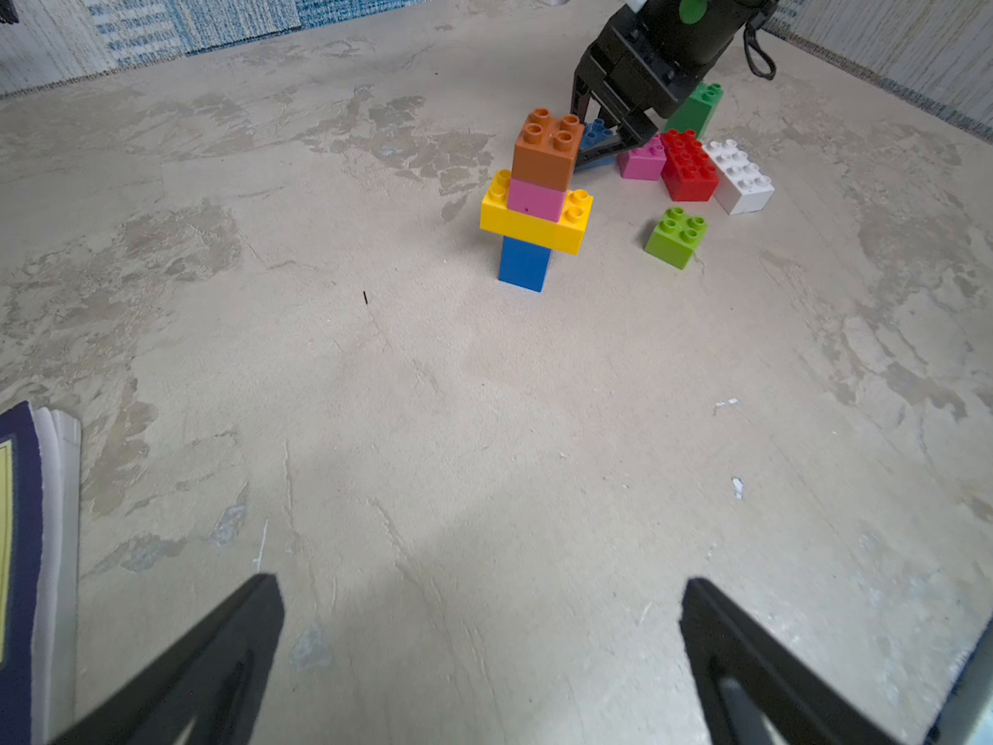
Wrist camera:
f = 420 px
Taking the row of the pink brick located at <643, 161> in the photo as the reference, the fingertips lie below it.
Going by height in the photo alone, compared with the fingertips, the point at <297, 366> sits higher.
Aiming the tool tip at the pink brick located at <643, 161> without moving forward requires 131 mm right and 69 mm up.
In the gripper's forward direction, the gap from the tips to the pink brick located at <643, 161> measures 316 mm.
